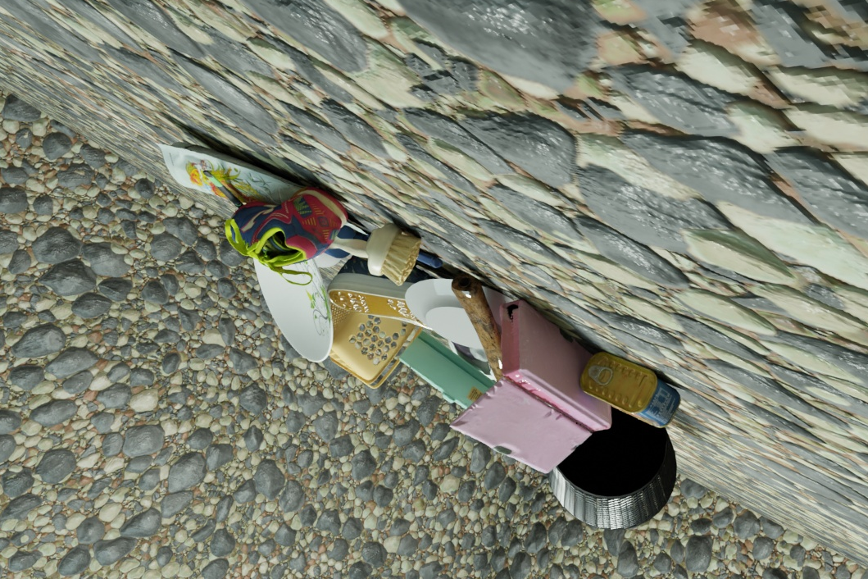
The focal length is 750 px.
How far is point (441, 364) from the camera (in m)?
1.112
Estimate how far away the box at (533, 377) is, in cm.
88.5
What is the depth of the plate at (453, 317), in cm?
94.4
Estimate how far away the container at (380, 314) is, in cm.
115.4
